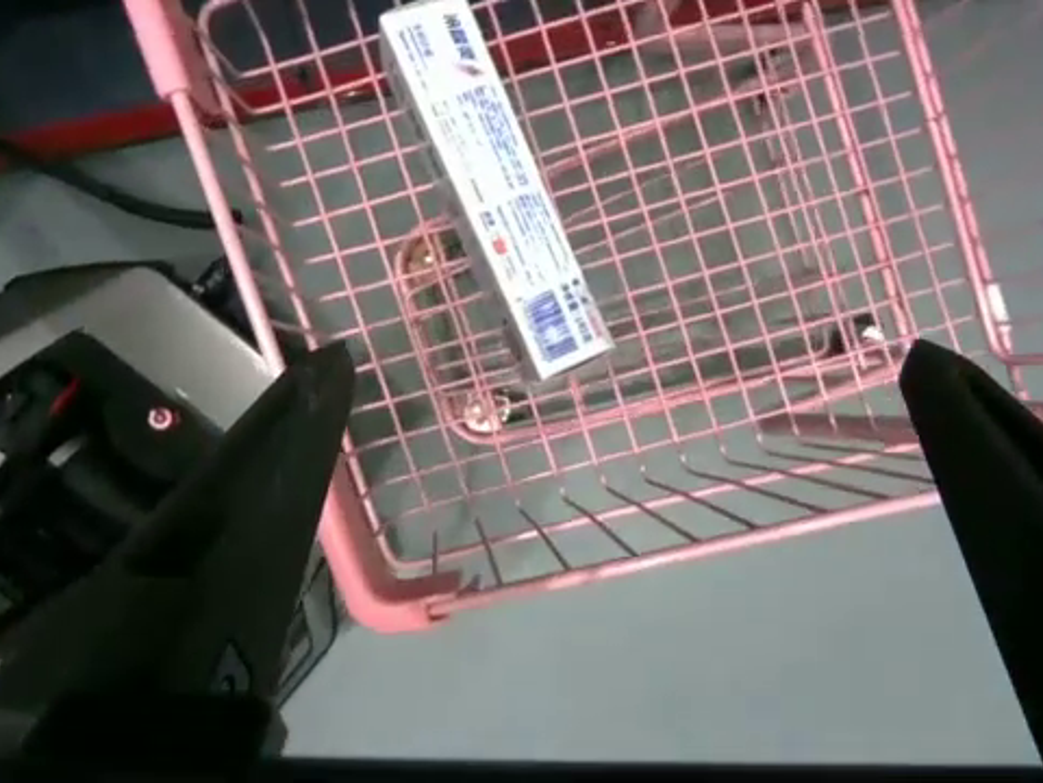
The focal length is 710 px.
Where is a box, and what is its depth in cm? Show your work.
Position in the image: (489, 185)
Edges: (453, 201), (537, 166)
Apparent size = √((537 − 453)² + (201 − 166)²) = 91 px
True size ≈ 4.7 cm
Depth = focal length × true size ÷ apparent size = 710 × 4.7 ÷ 91 = 36.7 cm
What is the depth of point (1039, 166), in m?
1.070
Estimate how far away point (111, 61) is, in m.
0.877
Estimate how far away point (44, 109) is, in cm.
87.9
